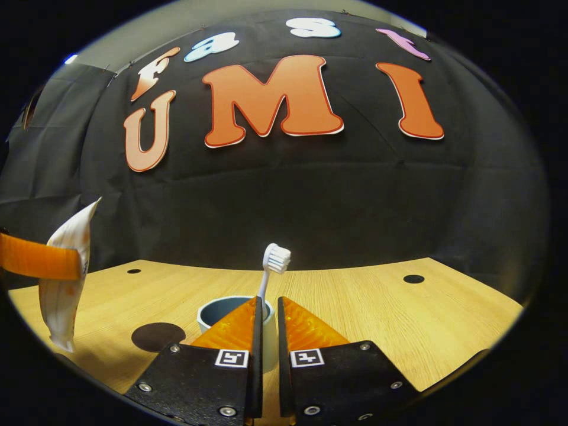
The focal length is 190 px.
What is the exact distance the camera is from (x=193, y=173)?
1.667 ft

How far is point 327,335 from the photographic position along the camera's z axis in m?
0.087

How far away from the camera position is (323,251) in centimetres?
51.8

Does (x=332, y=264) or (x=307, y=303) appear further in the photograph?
(x=332, y=264)

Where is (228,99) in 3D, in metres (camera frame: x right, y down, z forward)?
(-0.149, -0.372, 0.433)

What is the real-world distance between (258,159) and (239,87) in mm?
260

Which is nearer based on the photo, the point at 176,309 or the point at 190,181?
the point at 176,309

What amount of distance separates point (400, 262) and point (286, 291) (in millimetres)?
367

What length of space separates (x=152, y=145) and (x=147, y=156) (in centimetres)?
5.2

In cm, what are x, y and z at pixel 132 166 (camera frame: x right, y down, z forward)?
(-57.3, -21.1, 53.1)

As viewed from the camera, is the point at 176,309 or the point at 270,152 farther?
the point at 270,152

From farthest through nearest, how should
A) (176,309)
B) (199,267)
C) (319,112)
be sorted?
(199,267)
(319,112)
(176,309)

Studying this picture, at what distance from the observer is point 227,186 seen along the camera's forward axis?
1.661 feet

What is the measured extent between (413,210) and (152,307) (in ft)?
2.331

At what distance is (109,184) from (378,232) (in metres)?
1.064

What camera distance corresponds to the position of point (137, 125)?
48.8 cm

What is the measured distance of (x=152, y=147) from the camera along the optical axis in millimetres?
501

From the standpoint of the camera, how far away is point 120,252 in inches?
24.93

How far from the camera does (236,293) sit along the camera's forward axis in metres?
0.404

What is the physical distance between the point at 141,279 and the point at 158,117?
624 millimetres

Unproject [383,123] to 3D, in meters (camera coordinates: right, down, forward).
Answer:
(0.270, -0.266, 0.399)

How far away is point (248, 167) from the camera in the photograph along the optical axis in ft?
1.588

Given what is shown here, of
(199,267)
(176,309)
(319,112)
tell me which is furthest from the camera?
(199,267)
